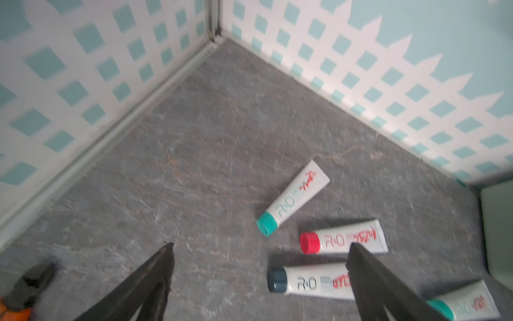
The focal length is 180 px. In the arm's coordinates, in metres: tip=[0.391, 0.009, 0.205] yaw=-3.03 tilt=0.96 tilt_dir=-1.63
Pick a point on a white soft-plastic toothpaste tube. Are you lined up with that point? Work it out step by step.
White soft-plastic toothpaste tube: at (465, 304)
Going straight down, the gripper lands at: (227, 255)
Error right in the picture: about 0.365 m
Error up in the picture: about -0.066 m
Picture right, in the arm's axes = (cos(yaw), sin(yaw)) = (cos(-3.03), sin(-3.03)) = (-0.994, -0.111)
Picture up, in the arm's axes = (-sin(yaw), cos(yaw)) = (0.111, -0.994)
Move = error right * picture right + error up * picture up = 0.365 * (-0.994, -0.111) + (-0.066) * (0.111, -0.994) = (-0.370, 0.025) m
Goal = tip + move = (0.391, 0.009) + (-0.370, 0.025) = (0.021, 0.034) m
Distance to move = sqrt((-0.370)^2 + 0.025^2) = 0.371 m
Lined up (within 0.02 m)? 0.371 >= 0.02, so no
